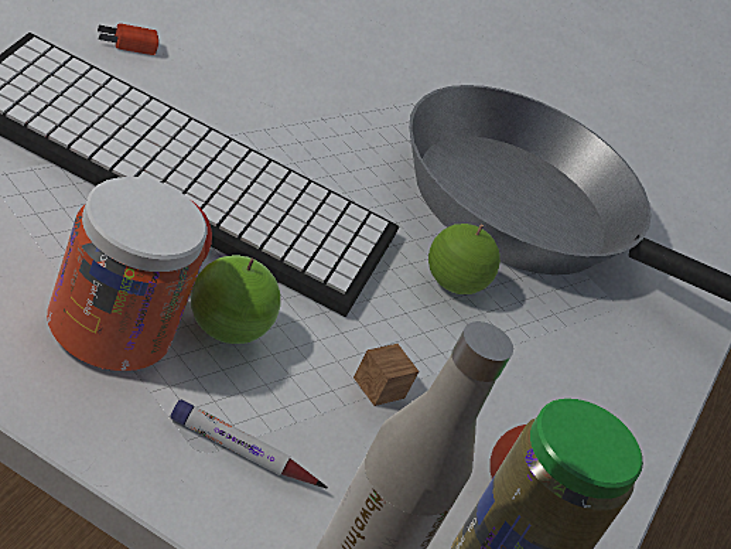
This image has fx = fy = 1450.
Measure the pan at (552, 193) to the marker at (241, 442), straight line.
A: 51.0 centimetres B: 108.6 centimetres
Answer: A
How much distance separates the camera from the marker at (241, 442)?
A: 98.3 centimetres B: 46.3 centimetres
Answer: A
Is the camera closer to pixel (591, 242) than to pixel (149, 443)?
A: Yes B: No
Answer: B
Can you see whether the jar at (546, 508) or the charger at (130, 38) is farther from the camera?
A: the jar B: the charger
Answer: B
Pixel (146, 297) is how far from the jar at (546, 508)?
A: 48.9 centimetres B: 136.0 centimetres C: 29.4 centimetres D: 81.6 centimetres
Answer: C
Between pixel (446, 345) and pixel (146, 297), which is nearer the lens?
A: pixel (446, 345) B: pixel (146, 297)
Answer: B
